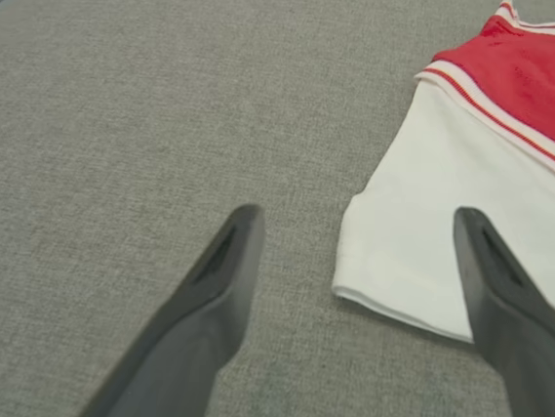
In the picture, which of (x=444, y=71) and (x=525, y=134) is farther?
(x=444, y=71)

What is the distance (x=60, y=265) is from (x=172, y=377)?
120mm

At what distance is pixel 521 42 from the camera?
22.6 centimetres

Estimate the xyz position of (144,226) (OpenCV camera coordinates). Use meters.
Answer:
(-0.048, 0.006, 0.184)

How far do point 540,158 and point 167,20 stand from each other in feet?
0.700

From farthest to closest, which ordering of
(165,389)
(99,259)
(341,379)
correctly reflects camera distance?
(99,259)
(341,379)
(165,389)

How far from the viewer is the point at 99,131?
21.7 cm

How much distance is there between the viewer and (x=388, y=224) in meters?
0.172

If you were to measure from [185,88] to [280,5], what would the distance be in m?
0.095

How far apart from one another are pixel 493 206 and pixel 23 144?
0.647 feet

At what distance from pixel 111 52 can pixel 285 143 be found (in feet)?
0.384

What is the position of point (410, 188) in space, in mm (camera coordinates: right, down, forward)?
(53, -8, 183)

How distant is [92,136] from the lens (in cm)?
21.6

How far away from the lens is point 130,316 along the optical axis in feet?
0.532

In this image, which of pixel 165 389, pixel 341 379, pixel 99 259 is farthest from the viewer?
pixel 99 259

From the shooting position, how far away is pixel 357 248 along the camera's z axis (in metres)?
0.164

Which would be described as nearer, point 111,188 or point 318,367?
point 318,367

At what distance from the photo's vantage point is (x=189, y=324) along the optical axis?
0.255ft

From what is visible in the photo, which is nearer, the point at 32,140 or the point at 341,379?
the point at 341,379

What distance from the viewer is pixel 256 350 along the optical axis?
0.501 ft

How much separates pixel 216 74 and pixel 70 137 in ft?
0.237

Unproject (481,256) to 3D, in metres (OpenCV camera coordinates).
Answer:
(0.038, 0.009, 0.084)

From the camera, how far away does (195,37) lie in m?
0.263
